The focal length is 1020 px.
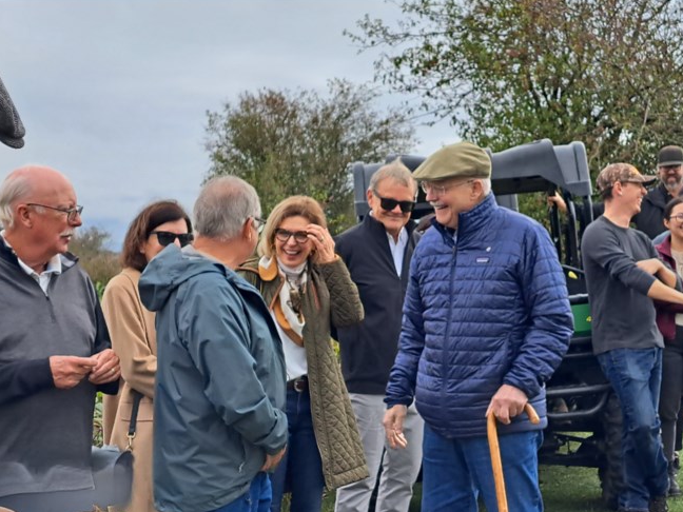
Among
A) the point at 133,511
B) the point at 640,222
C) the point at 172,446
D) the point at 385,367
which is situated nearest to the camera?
the point at 172,446

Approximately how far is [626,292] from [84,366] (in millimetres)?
3337

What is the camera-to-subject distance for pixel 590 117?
1383cm

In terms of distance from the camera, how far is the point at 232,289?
11.5 ft

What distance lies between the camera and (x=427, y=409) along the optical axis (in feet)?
13.9

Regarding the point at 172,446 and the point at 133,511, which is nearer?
the point at 172,446

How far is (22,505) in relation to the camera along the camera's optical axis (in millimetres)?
3636

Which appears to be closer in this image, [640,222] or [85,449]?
[85,449]

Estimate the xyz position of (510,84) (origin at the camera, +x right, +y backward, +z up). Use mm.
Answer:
(2359, -14220, 2390)

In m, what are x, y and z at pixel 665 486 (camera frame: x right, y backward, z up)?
(1.90, -5.88, -1.35)

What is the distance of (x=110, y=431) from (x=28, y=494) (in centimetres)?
125

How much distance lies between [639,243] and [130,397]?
327cm

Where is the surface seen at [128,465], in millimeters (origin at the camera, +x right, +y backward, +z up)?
(-802, -3888, -788)

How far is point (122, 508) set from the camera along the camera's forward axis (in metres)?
4.17

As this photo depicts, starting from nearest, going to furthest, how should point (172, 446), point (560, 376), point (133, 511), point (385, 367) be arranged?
point (172, 446)
point (133, 511)
point (385, 367)
point (560, 376)

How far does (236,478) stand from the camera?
346cm

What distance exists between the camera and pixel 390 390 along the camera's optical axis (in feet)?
14.9

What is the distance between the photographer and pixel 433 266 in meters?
4.36

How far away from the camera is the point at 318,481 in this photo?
4472mm

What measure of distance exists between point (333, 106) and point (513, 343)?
61.9 feet

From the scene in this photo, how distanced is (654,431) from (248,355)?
10.4ft

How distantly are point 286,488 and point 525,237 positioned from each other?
1.53m

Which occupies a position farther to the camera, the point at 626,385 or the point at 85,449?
the point at 626,385
